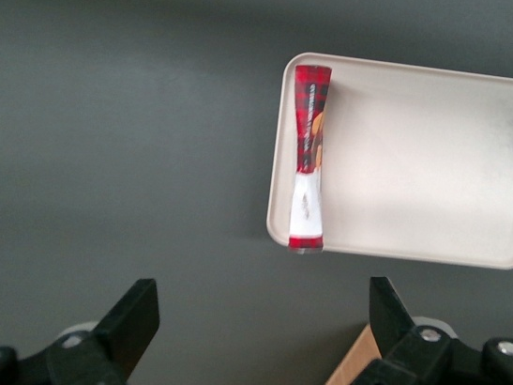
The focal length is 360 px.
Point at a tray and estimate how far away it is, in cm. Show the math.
Location: (436, 154)
Opposite edges: (398, 257), (422, 67)
Size in the image = √((422 - 398)² + (257 - 67)²) = 192 px
Actual size ≈ 26.8 cm
Distance = focal length × actual size / size in the image = 360 × 26.8 / 192 = 50.2 cm
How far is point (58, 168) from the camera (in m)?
0.509
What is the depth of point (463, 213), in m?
0.515
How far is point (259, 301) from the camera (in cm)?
52.7
